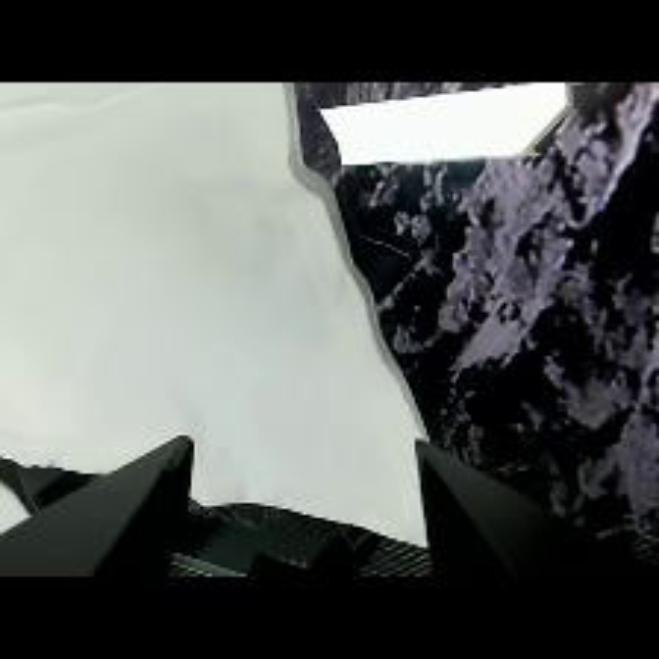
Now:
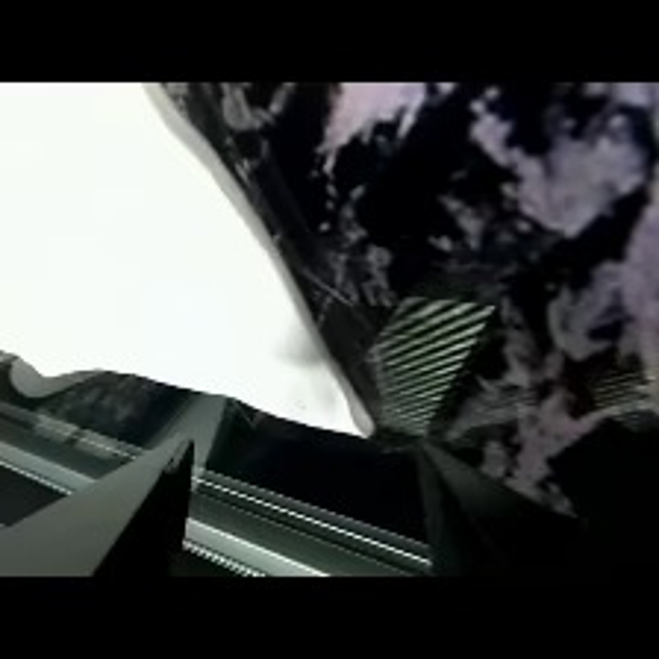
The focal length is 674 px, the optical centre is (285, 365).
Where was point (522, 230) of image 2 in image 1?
[564, 423]
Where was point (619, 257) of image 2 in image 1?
[618, 442]
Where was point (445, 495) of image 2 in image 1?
on the gripper
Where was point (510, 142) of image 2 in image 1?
[559, 378]
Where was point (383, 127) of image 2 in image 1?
[488, 362]
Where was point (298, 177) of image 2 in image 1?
[431, 382]
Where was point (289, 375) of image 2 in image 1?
[396, 506]
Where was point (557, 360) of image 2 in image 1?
[582, 502]
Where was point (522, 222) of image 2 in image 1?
[564, 419]
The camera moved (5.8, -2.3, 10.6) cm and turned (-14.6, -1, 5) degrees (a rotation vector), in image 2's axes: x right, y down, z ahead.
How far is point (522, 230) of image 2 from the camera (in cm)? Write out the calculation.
In image 1: (564, 423)
Lens distortion: small
With the camera's turn undone = (564, 423) rotated by (14.6, 1, -5) degrees = (579, 224)
Shift in x = 579 - 522 = 57 px
Pixels from centre = 579 - 285 = 294 px
Depth = (focal length × move right - pixels from centre × move ahead) / shift = (674 × 5.8 - 294 × 10.6) / 57 = (3909.2 - 3116.4) / 57 = 792.8 / 57 = 13.9 cm
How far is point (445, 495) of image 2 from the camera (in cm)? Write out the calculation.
In image 1: it moves with the camera, so can't triangulate
Depth ≈ 15.6 cm
